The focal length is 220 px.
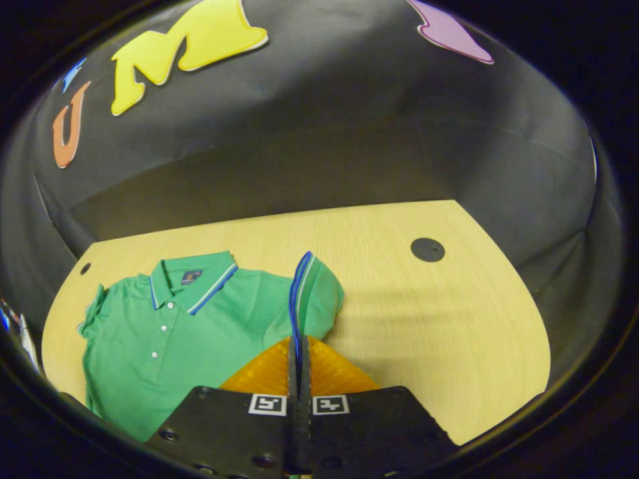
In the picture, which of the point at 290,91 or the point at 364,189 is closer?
the point at 290,91

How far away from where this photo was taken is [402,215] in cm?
36.4

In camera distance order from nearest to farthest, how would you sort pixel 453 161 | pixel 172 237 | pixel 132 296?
pixel 132 296
pixel 453 161
pixel 172 237

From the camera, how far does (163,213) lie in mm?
368

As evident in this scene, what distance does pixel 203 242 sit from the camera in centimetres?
35.8

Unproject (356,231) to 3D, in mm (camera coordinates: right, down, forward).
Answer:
(60, -14, 341)

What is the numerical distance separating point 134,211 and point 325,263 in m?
0.45

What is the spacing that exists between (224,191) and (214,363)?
310mm

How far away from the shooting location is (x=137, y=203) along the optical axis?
0.33m

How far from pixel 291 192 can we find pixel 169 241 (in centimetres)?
28.8

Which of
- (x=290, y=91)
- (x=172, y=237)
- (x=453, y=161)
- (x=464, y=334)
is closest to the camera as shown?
(x=464, y=334)

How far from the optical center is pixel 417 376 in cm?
15.1

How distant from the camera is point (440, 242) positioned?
11.73 inches

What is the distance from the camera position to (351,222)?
0.36 m

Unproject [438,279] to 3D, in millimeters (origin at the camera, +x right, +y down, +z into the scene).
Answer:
(159, 58, 245)

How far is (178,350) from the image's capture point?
0.18m

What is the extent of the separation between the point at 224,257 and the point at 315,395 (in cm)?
28.3

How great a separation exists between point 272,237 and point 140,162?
0.31 metres

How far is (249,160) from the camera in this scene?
0.982 ft

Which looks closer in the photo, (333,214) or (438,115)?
(438,115)

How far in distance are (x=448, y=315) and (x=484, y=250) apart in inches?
6.22

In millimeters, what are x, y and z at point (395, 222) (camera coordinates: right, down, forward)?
(130, -33, 349)

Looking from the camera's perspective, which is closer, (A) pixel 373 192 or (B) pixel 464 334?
(B) pixel 464 334
